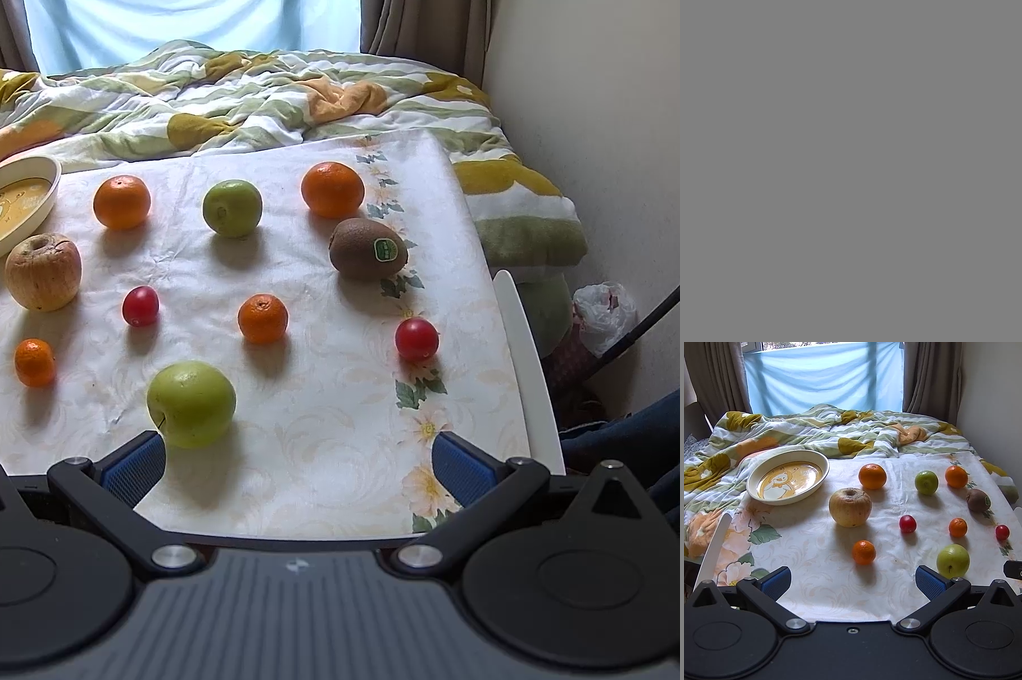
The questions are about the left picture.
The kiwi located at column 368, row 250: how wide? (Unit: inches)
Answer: 2.4
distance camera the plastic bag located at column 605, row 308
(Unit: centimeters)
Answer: 62.9
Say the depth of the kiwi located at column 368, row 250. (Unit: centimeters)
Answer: 30.7
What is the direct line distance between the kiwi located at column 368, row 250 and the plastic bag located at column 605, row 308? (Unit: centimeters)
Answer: 62.1
